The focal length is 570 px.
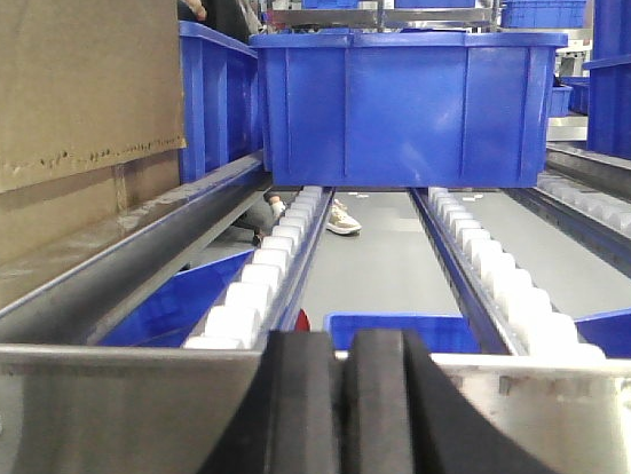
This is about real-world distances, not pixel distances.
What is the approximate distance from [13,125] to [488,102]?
1.608 feet

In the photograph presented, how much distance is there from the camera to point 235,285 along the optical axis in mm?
334

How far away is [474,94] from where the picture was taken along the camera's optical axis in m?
0.626

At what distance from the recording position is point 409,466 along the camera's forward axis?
8.0 centimetres

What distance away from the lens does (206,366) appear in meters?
0.201

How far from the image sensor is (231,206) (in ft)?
1.966

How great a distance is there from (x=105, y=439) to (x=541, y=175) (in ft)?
2.045

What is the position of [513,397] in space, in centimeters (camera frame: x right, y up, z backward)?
(6.6, -5.4, -19.0)

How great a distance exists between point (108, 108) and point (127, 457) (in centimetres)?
27.5

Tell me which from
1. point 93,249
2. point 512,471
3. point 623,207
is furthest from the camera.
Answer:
point 623,207

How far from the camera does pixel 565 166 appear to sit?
0.819m

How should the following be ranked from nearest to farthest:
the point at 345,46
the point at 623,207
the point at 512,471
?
the point at 512,471, the point at 623,207, the point at 345,46

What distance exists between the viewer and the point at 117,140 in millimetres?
419

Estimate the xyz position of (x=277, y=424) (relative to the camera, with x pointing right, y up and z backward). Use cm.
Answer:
(-0.6, -2.8, -8.5)

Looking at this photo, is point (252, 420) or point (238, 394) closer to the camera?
point (252, 420)

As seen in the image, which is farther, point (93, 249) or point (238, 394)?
point (93, 249)

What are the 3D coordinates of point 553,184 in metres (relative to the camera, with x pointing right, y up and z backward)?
(0.274, 0.060, -0.643)

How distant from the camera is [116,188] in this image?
1.407 ft

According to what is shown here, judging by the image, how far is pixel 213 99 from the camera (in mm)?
653

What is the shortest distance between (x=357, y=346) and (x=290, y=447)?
0.026m

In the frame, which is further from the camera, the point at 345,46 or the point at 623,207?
the point at 345,46

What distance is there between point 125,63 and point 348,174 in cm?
30.8

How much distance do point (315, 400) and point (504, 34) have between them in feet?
1.984
